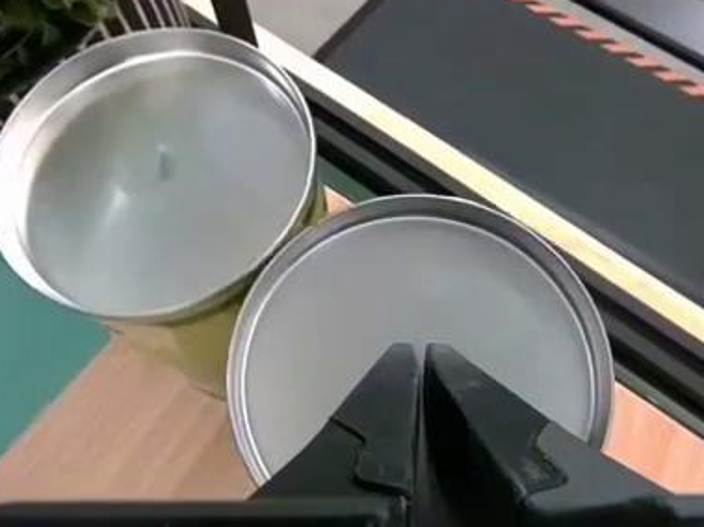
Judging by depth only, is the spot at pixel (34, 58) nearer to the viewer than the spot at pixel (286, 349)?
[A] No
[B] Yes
[A]
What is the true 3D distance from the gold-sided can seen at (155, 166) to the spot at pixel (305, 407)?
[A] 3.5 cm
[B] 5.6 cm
[B]
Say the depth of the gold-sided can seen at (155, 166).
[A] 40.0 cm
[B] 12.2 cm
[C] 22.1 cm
[B]
